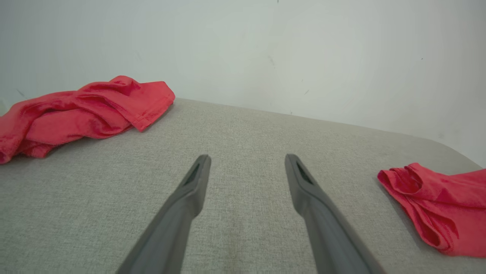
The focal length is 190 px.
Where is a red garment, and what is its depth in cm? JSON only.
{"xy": [97, 111], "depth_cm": 23.2}
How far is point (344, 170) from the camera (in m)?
0.273
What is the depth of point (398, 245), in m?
0.190
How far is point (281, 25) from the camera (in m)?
0.570
